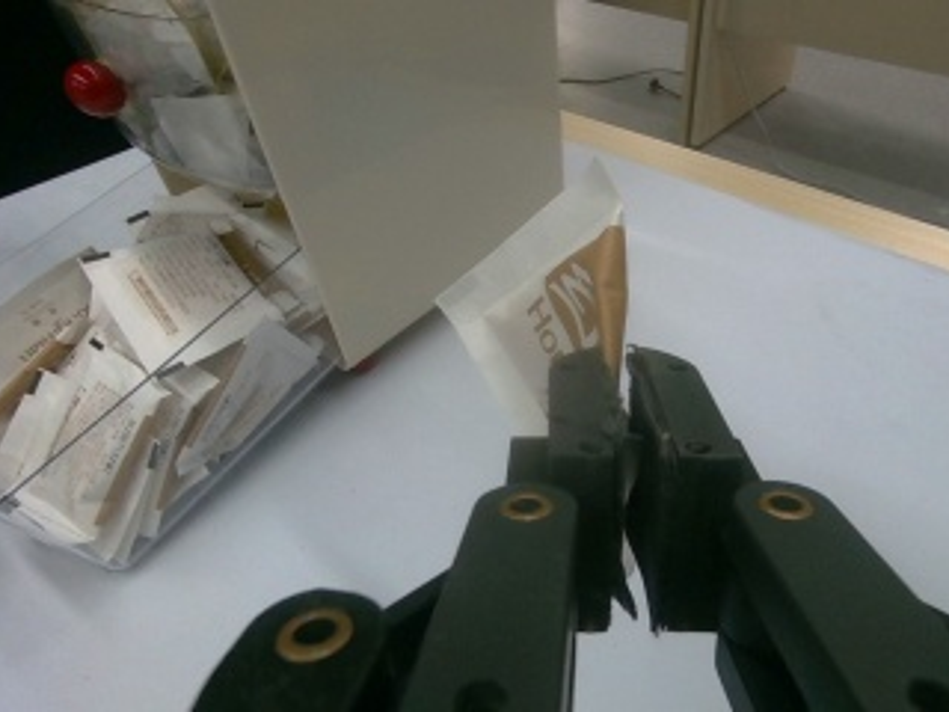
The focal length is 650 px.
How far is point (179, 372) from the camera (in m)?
0.23
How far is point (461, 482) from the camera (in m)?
0.26
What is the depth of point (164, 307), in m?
0.24
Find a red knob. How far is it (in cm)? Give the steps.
Location: (93, 84)
Edges: (76, 106), (109, 72)
Size in the image = sqrt((109 - 76)^2 + (106 - 72)^2) = 47 px
True size ≈ 1.6 cm
Depth = focal length * true size / size in the image = 650 * 1.6 / 47 = 22.1 cm
